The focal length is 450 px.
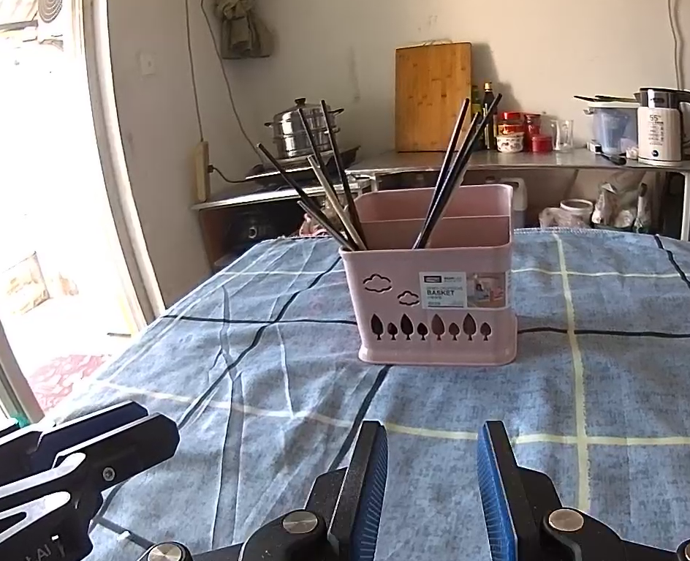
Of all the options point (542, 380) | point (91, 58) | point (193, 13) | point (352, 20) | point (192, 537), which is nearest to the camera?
point (192, 537)

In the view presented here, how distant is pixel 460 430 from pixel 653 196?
1.56 meters

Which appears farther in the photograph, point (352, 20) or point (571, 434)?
point (352, 20)

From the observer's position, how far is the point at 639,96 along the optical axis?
1.06 meters

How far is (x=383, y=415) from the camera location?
338mm

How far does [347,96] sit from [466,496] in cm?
182.1

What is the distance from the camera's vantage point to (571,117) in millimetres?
1490

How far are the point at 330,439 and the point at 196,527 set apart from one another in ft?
0.40

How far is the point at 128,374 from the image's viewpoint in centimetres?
48.0

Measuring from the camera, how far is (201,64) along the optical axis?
1.64 meters

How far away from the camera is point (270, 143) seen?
204.0 cm

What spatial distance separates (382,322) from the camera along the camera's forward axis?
403mm

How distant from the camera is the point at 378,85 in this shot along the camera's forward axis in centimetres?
175.3

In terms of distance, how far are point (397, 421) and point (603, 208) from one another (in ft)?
4.74

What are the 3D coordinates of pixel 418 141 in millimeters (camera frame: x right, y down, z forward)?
(274, -553, 1710)

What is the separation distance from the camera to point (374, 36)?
5.507 ft

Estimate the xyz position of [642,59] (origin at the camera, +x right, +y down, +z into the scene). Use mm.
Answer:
(1067, -884, 1282)

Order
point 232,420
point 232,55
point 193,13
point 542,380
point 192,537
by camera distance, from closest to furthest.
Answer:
point 192,537, point 542,380, point 232,420, point 193,13, point 232,55

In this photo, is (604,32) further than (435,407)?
Yes

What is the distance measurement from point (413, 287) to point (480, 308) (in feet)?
0.20

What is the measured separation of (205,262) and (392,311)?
5.039 feet

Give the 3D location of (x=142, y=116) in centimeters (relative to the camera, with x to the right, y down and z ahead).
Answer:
(-75.4, -59.5, 144.4)
